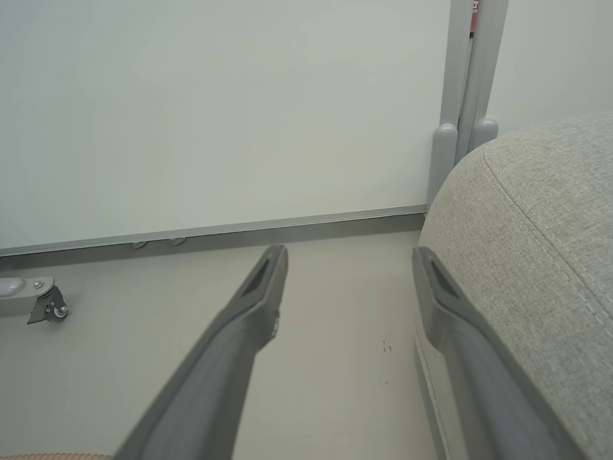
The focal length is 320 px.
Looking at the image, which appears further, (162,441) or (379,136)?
(379,136)

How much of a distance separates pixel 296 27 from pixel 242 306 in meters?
0.434

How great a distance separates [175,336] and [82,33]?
0.458 metres

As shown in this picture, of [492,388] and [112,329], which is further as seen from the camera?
[112,329]

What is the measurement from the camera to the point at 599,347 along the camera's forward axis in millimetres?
117

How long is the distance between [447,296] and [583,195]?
0.468 feet

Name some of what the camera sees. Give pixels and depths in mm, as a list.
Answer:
- floor (313, 383): 441 mm
- seat (601, 256): 134 mm

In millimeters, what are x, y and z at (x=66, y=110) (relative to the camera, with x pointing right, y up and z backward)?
(-361, 180, -495)

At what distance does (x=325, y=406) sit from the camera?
414mm

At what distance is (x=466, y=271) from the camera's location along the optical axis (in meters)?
0.204

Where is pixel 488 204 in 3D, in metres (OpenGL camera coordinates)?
(0.125, 0.017, -0.203)

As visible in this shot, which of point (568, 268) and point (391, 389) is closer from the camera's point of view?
point (568, 268)

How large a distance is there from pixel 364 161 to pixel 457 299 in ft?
1.543

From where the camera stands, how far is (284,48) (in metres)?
0.427

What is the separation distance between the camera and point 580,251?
14.1 centimetres

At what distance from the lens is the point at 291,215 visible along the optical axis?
0.606m

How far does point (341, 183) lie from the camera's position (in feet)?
1.825

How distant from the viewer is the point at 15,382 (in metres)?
0.530
